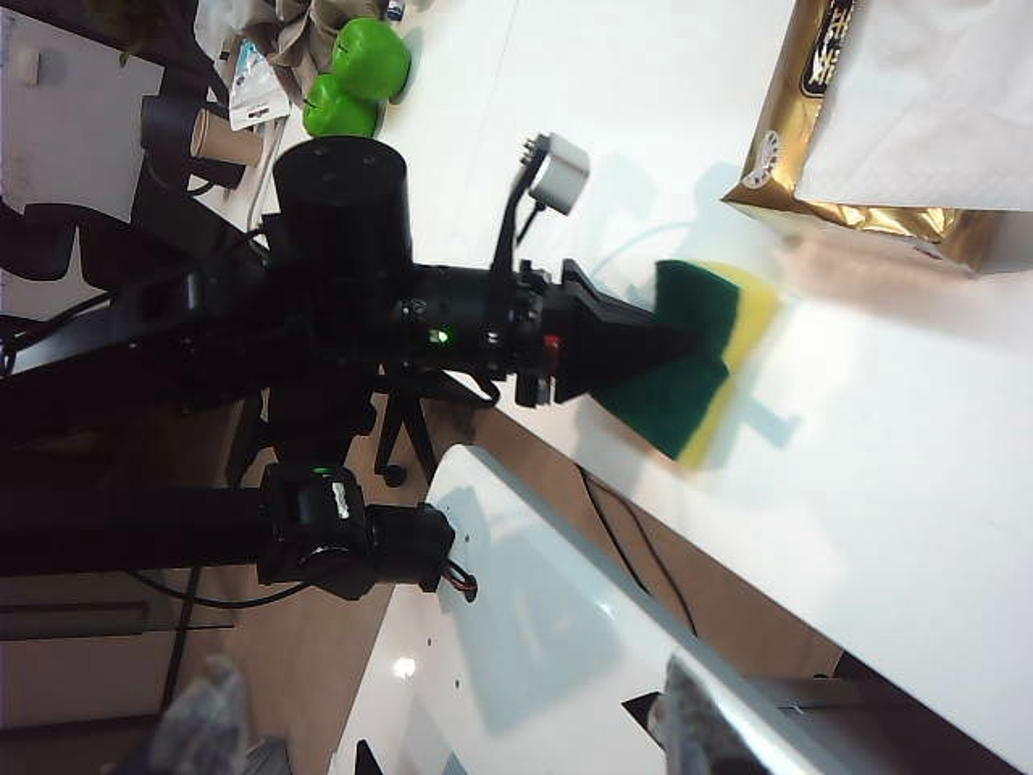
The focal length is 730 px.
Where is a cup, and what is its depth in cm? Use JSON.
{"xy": [213, 141], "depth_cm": 127.3}
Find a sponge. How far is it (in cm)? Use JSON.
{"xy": [672, 404], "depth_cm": 39.7}
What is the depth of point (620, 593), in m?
0.438
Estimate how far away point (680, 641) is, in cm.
40.3
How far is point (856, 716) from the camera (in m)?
0.645
